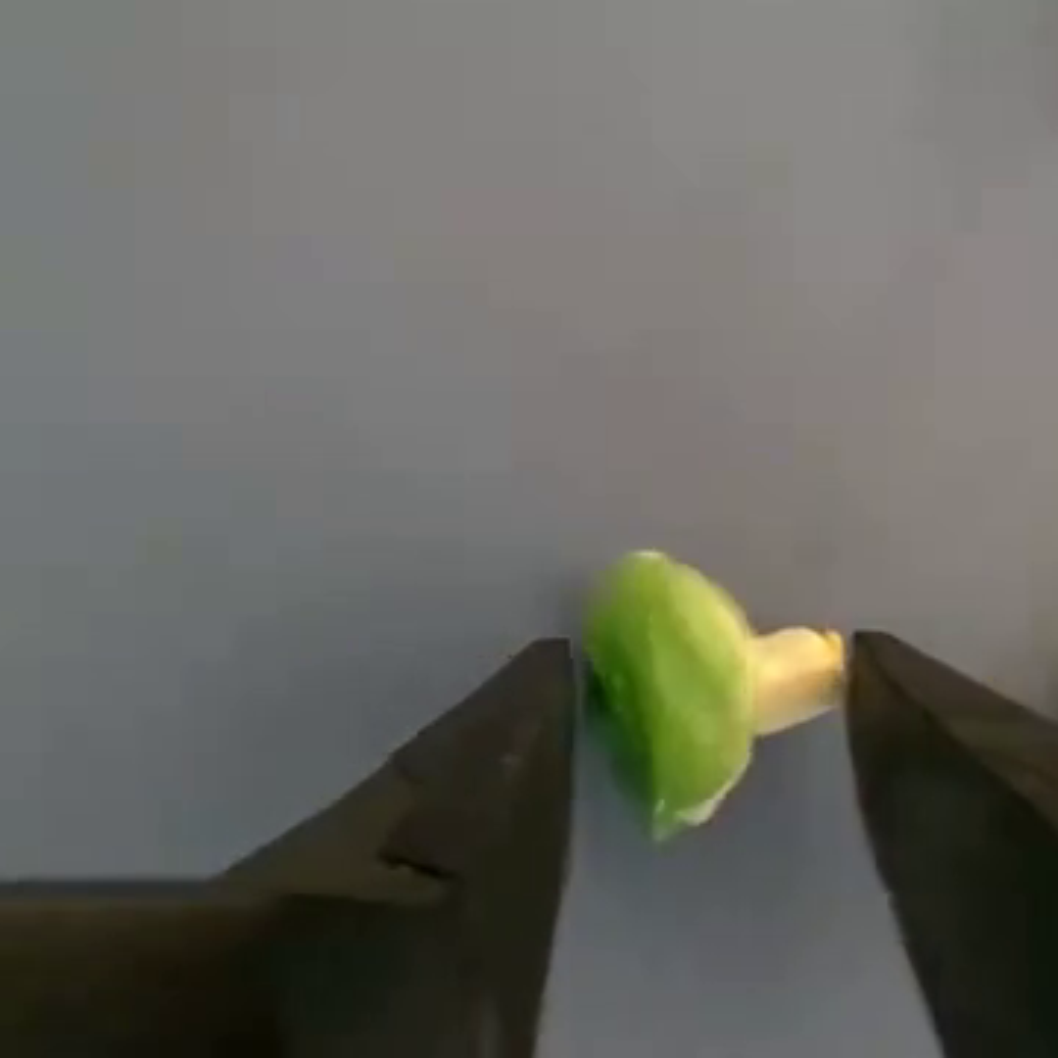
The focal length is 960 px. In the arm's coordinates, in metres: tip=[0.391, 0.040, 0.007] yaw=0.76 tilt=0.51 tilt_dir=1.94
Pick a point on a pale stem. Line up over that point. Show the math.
Pale stem: pixel (794, 680)
Going straight down, the gripper lands at: (694, 688)
Error right in the image ≈ 0.010 m
Error up in the image ≈ 0.002 m
Image right, in the arm's axes = (cos(yaw), sin(yaw)) = (cos(0.76), sin(0.76)) = (0.725, 0.689)
Image up, in the arm's axes = (-sin(yaw), cos(yaw)) = (-0.689, 0.725)
Move = error right × image right + error up × image up = 0.010 × (0.725, 0.689) + 0.002 × (-0.689, 0.725) = (0.006, 0.008) m
New position = tip + move = (0.391, 0.040) + (0.006, 0.008) = (0.397, 0.048) m
Distance to move = √(0.006² + 0.008²) = 0.010 m
Lined up to begin with (within 0.02 m)? 0.010 < 0.02, so yes
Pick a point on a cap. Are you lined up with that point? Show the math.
Cap: pixel (621, 677)
Going straight down, the gripper lands at: (694, 688)
Error right in the image ≈ -0.009 m
Error up in the image ≈ 0.002 m
Image right, in the arm's axes = (cos(yaw), sin(yaw)) = (cos(0.76), sin(0.76)) = (0.725, 0.689)
Image up, in the arm's axes = (-sin(yaw), cos(yaw)) = (-0.689, 0.725)
Move = error right × image right + error up × image up = -0.009 × (0.725, 0.689) + 0.002 × (-0.689, 0.725) = (-0.008, -0.005) m
New position = tip + move = (0.391, 0.040) + (-0.008, -0.005) = (0.383, 0.035) m
Distance to move = √((-0.008)² + (-0.005)²) = 0.009 m
Lined up (within 0.02 m)? 0.009 < 0.02, so yes
